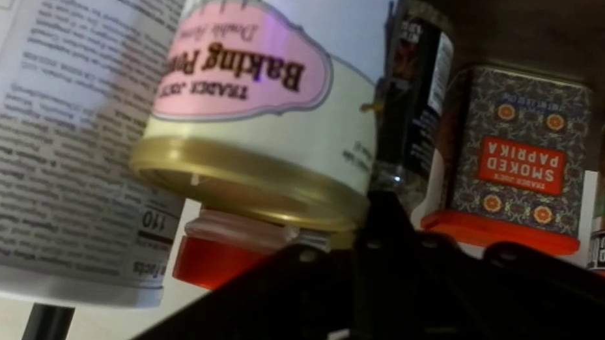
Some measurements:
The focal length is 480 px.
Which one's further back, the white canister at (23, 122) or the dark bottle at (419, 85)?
dark bottle
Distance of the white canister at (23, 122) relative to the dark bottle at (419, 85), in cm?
13.7
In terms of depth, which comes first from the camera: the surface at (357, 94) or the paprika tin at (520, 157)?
surface at (357, 94)
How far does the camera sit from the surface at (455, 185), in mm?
222
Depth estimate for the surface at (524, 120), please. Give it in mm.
226
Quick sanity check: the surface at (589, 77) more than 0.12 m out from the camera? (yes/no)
Yes
